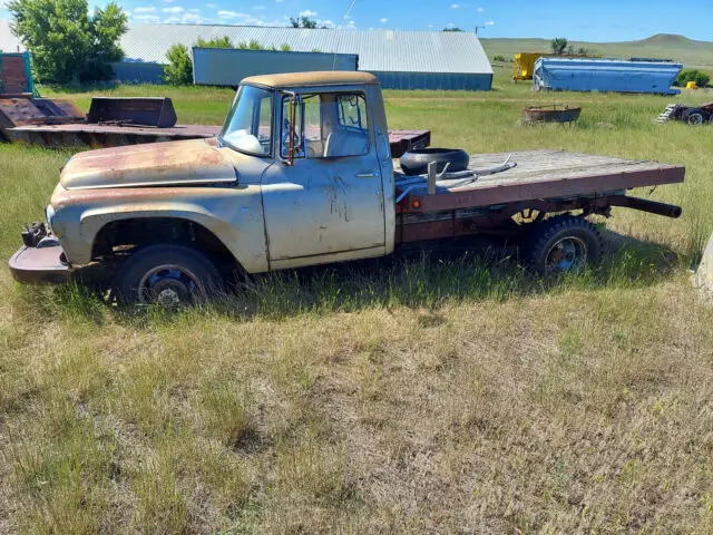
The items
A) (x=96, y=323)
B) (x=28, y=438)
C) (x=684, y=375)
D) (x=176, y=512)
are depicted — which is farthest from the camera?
(x=96, y=323)

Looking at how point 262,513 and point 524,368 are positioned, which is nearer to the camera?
point 262,513

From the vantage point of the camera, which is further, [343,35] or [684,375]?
[343,35]

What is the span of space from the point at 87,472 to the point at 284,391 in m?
1.23

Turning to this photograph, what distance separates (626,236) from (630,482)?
4884 millimetres

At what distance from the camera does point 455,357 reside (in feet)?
13.4

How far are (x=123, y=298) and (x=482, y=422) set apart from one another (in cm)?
311

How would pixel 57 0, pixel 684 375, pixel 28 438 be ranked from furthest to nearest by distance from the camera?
pixel 57 0
pixel 684 375
pixel 28 438

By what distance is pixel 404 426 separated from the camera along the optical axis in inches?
130

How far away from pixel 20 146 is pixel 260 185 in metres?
10.6

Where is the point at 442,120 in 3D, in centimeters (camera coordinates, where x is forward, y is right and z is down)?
(2048, 330, -560)

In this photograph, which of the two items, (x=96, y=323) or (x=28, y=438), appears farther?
(x=96, y=323)

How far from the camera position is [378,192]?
4629mm

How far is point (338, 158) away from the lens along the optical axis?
458 centimetres

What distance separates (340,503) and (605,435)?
165 centimetres

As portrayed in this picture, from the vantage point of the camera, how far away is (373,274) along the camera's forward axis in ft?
17.8

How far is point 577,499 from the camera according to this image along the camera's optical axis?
9.05 ft

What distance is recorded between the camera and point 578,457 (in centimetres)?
303

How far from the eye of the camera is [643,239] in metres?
6.92

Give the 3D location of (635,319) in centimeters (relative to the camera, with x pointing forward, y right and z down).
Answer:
(453, 236, 44)

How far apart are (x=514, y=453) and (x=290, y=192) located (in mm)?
2603

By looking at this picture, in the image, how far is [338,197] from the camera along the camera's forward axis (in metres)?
4.52

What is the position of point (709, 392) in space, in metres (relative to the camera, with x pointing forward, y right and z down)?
(3.63, 2.39, 0.85)
